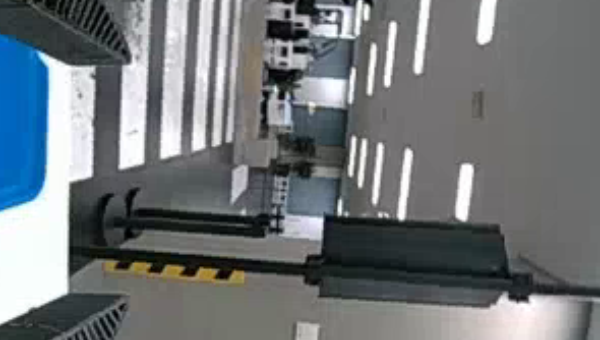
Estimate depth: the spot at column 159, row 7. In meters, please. roughly 2.96 m
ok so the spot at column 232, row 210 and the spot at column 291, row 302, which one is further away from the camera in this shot the spot at column 232, row 210
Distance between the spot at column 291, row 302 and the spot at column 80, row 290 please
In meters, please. roughly 1.11 m
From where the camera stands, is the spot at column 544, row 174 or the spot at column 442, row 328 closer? the spot at column 442, row 328
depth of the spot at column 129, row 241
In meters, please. roughly 2.72 m
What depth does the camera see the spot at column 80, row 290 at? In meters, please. roughly 2.16 m
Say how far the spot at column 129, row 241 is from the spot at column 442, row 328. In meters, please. roughly 1.94 m
